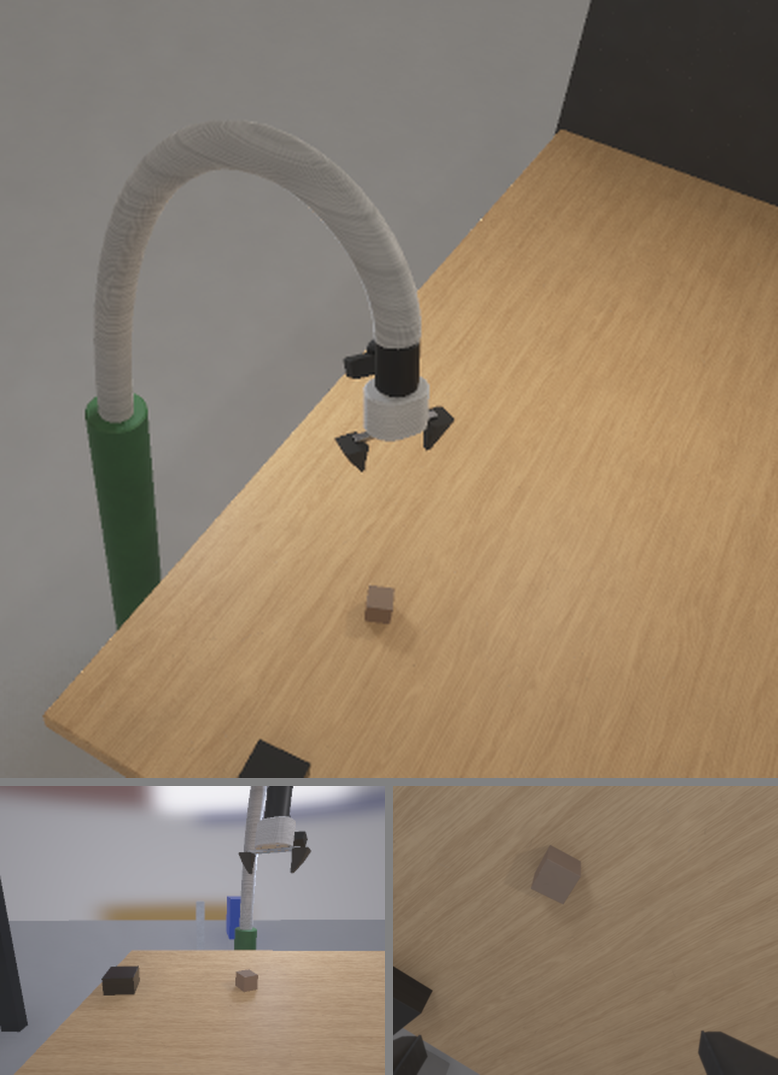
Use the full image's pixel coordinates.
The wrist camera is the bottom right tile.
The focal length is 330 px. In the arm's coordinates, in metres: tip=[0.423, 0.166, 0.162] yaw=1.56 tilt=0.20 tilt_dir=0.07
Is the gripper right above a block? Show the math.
Block: pixel (556, 875)
Going straight down, the gripper lands at: (574, 811)
Error right in the picture ≈ -0.018 m
Error up in the picture ≈ -0.044 m
Picture right, in the arm's axes = (cos(yaw), sin(yaw)) = (cos(1.56), sin(1.56)) = (0.011, 1.000)
Picture up, in the arm's axes = (-sin(yaw), cos(yaw)) = (-1.000, 0.011)
Move = error right × picture right + error up × picture up = -0.018 × (0.011, 1.000) + (-0.044) × (-1.000, 0.011) = (0.044, -0.018) m
Goal = tip + move = (0.423, 0.166) + (0.044, -0.018) = (0.467, 0.148) m
Distance to move = √(0.044² + (-0.018)²) = 0.048 m
Lined up (within 0.02 m)? 0.048 ≥ 0.02, so no
